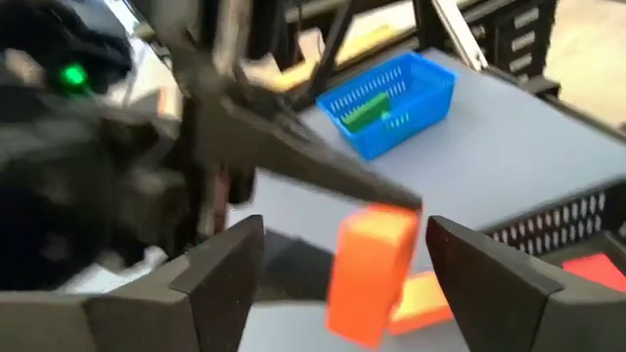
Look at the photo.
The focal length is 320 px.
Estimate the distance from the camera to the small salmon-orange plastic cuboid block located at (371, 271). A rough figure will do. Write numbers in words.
Nine centimetres
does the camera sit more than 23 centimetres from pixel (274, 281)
No
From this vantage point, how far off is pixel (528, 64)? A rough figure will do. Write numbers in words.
Sixty-two centimetres
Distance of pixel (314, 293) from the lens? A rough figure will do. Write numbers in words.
Twelve centimetres
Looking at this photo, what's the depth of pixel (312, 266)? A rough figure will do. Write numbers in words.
Thirteen centimetres
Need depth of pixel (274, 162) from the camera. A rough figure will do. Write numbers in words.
Eleven centimetres
